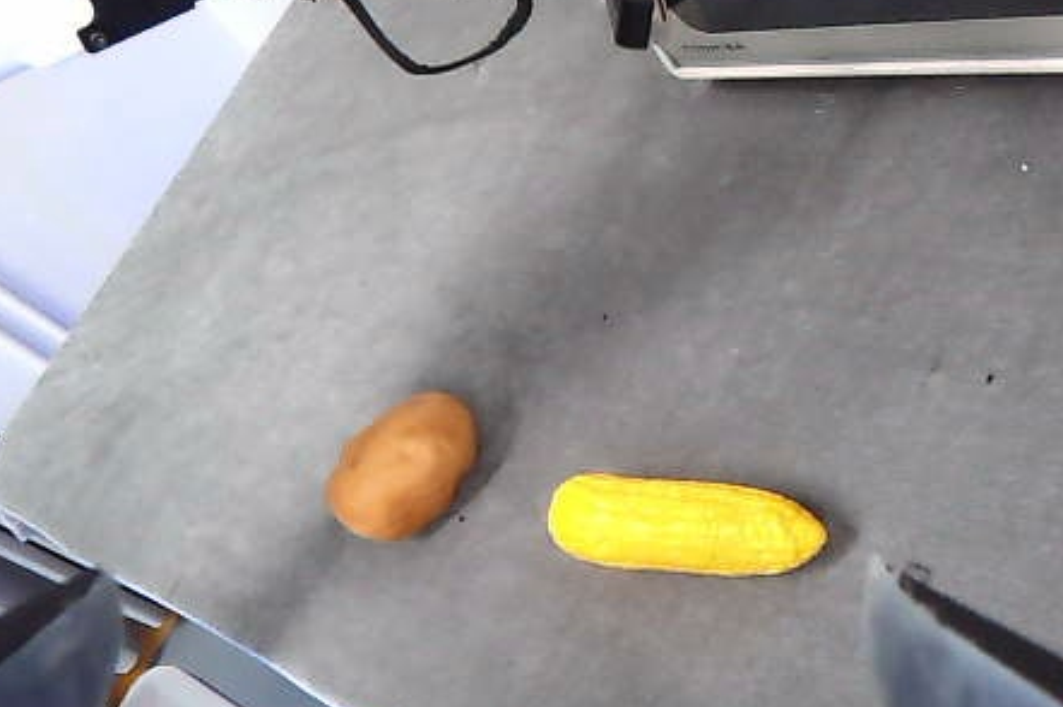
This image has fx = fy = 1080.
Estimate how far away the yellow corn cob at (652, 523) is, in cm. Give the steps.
True size: about 12.7 cm
Endpoints: (548, 516), (826, 537)
Size in pixels = sqrt((826 - 548)^2 + (537 - 516)^2) = 279 px
Distance = focal length * true size / size in pixels = 1080 * 12.7 / 279 = 49.2 cm
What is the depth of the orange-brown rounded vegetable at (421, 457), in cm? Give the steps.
True size: about 9.0 cm
Endpoints: (340, 519), (473, 419)
Size in pixels = sqrt((473 - 340)^2 + (519 - 419)^2) = 166 px
Distance = focal length * true size / size in pixels = 1080 * 9.0 / 166 = 58.6 cm
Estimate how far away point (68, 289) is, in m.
1.604
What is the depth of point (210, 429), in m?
0.765
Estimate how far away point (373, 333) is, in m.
0.720
